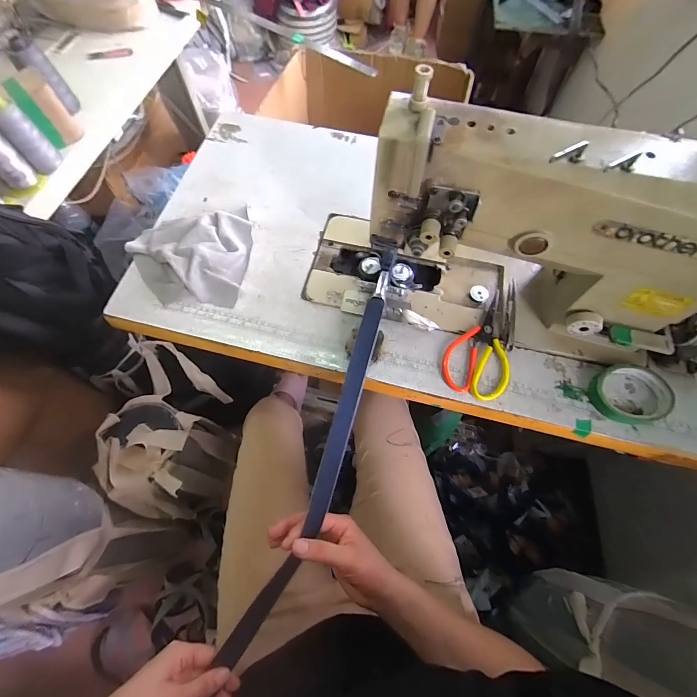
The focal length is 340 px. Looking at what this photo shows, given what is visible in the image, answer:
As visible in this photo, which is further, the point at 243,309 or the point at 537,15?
the point at 537,15

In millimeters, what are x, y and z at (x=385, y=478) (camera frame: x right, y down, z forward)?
(62, 217, 573)

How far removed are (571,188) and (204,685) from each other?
2.088 ft

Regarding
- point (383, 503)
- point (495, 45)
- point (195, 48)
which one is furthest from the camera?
point (495, 45)

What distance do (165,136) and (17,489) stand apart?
1411mm

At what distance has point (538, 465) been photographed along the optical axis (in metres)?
1.003

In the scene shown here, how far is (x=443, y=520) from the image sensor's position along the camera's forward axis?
569 mm

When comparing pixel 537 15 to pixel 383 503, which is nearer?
pixel 383 503

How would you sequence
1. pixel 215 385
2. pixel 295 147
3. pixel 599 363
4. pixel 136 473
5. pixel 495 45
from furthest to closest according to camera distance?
pixel 495 45
pixel 215 385
pixel 136 473
pixel 295 147
pixel 599 363

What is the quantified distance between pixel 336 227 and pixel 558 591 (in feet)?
2.999

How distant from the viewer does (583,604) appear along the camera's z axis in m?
0.647

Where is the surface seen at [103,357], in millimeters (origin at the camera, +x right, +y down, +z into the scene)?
(-575, 20, 804)

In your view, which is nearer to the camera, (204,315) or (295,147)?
(204,315)

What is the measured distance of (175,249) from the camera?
1.725 ft

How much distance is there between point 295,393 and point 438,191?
84.8 cm

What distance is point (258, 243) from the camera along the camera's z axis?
22.66 inches

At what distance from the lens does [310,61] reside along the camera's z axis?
3.401 ft

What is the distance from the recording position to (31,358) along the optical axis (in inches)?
23.85

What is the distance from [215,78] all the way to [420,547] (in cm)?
147.5

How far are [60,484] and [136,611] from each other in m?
0.565

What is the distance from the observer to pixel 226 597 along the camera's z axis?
0.504 m

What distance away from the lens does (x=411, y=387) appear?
1.582ft

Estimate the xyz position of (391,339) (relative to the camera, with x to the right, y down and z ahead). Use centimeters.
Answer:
(6.4, -1.4, 50.9)
